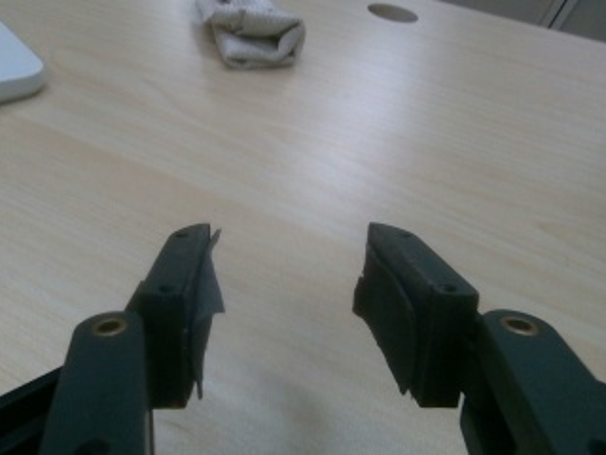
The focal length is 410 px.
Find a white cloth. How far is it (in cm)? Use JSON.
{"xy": [258, 33], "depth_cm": 27.1}
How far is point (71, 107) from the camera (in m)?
0.226
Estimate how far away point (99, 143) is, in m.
0.207
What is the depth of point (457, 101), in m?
0.285
